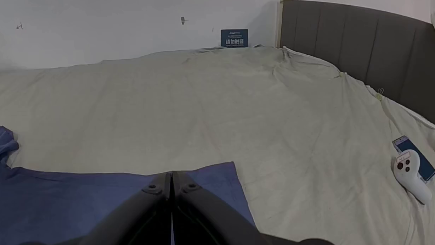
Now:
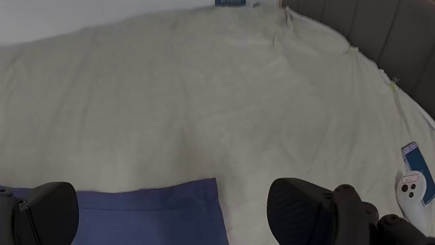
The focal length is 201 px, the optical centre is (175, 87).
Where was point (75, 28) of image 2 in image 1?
[94, 60]
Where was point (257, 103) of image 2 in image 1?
[262, 114]
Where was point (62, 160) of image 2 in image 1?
[94, 152]
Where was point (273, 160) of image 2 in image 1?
[279, 150]
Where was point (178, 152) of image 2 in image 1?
[200, 146]
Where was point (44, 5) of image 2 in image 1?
[67, 36]
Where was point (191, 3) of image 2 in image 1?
[199, 45]
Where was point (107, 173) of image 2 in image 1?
[138, 162]
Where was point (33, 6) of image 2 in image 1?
[57, 35]
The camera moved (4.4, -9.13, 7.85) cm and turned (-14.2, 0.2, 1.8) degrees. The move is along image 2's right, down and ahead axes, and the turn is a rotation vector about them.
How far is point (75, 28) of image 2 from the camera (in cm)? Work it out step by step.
Match in image 1: (94, 60)
Lens distortion: too large to triangulate
Depth ≈ 93.9 cm
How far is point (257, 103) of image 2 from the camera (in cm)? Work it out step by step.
Match in image 1: (262, 114)
Lens distortion: too large to triangulate
Depth ≈ 39.3 cm
